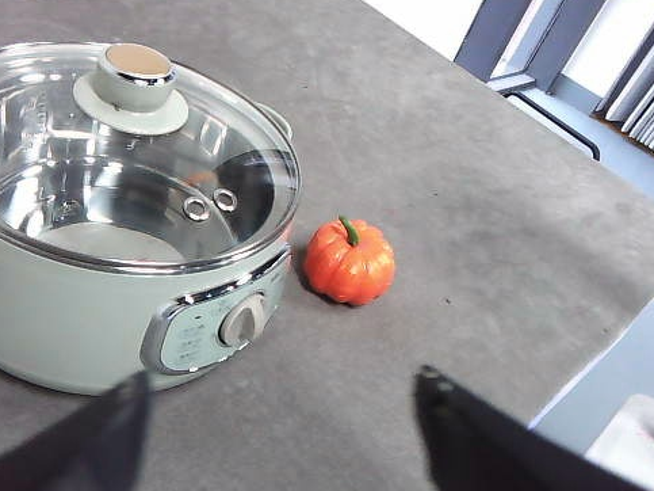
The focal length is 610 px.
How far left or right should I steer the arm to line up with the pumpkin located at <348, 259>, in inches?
Right 2 inches.
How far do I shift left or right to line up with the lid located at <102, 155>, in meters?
Left 0.14 meters.
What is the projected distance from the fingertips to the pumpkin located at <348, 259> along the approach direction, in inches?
15 inches.
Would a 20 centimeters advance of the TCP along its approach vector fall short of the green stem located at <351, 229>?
Yes.
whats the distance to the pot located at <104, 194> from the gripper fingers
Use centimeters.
41 centimeters.
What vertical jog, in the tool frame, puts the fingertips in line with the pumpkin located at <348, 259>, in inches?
Down 4 inches.
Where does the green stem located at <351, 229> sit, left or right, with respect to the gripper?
Right.
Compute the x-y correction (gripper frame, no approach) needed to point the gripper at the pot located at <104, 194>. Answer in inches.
Left 6 inches, down 2 inches.
